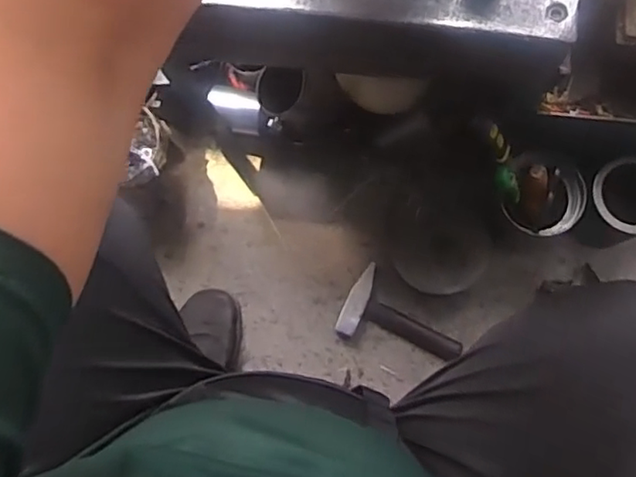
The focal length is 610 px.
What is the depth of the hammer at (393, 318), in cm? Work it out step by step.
Edges: (362, 272), (455, 358)
Physical span across the line of sight ≈ 19.7 cm
Apparent span = √((455 − 362)² + (358 − 272)²) = 127 px
Distance = focal length × physical span ÷ apparent span = 610 × 19.7 ÷ 127 = 94.6 cm
